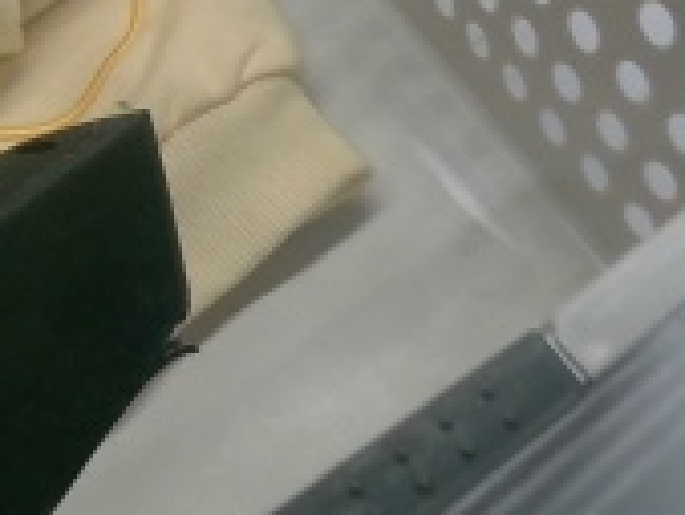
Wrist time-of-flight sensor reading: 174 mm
the depth at the clothes at <87, 42>?
0.224 meters
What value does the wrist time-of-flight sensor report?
The wrist time-of-flight sensor reports 174 mm.
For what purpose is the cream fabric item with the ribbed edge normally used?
Being worn on the body
From the camera's point of view, is the point at <512, 452> or the point at <22, 395> farther away?
the point at <512, 452>
Is the point at <618, 375> more distant from the camera than 0.1 meters? True or false?
true
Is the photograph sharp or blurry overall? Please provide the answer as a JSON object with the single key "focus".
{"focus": "blurry"}
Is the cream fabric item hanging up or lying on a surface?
The cream fabric item is lying on a surface.
